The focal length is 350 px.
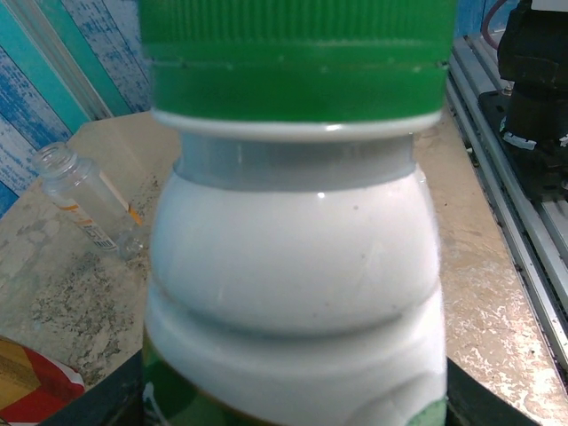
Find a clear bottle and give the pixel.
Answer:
(84, 200)

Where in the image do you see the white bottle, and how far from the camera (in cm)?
(293, 266), 4.8 cm

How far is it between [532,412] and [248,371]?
0.27 meters

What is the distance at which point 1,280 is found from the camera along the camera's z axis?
45.5cm

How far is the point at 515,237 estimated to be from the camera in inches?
12.98

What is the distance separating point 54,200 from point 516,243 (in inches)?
17.94

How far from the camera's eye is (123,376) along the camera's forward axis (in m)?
0.06

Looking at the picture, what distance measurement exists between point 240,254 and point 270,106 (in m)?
0.02

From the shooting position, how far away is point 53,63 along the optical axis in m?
0.70

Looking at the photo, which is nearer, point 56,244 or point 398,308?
point 398,308

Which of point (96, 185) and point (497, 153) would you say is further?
point (497, 153)

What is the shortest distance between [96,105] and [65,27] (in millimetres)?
158

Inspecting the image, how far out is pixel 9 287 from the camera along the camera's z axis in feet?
1.44

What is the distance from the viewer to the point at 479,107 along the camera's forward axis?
1.530 ft

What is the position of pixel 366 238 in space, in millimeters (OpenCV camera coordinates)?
(12, 4, 52)

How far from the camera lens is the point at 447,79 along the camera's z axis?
0.54 m

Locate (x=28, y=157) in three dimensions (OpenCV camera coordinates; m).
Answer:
(-0.479, -0.104, 0.639)

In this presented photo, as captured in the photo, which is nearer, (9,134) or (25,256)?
(25,256)

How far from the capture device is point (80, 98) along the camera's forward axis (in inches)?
29.65
